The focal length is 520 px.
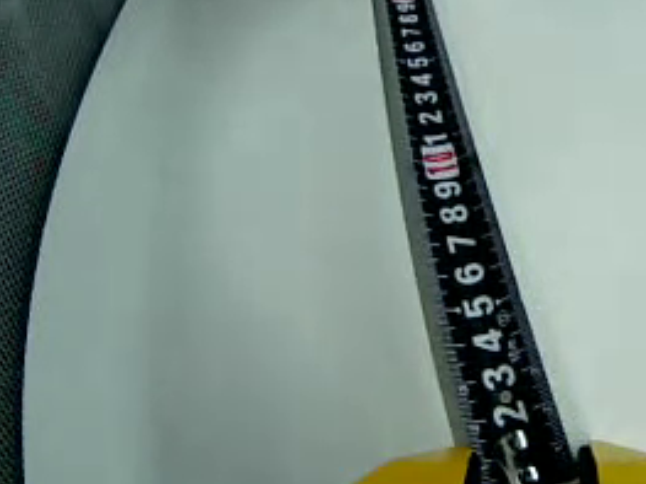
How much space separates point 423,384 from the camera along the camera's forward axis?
141mm

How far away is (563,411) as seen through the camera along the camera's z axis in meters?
0.12

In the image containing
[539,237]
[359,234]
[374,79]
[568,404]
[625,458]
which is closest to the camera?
[625,458]

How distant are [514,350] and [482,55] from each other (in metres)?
0.13

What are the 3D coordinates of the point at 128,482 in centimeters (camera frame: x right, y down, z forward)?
(-7.4, 8.1, 16.0)

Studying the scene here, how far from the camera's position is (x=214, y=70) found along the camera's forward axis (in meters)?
0.25

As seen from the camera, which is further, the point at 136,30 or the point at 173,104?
the point at 136,30

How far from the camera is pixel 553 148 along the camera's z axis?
161 millimetres

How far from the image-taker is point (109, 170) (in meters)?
0.24

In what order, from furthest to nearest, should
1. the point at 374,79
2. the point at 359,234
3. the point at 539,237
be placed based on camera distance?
the point at 374,79, the point at 359,234, the point at 539,237

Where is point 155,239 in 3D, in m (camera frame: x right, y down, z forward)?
(-0.069, 0.000, 0.204)

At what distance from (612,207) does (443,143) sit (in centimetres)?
5.9

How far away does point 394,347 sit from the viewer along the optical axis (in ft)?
0.49

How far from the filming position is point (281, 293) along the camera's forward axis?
17.1cm

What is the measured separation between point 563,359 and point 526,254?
0.04 m

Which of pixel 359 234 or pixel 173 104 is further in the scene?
pixel 173 104

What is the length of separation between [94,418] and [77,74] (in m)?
0.23

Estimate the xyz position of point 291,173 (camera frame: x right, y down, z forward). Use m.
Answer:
(-0.012, -0.025, 0.195)

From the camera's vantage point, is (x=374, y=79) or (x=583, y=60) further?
(x=374, y=79)

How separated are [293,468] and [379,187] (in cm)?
9.5

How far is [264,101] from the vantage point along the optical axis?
22.0 centimetres

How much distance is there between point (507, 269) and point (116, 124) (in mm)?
211

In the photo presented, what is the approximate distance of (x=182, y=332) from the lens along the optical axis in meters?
0.18
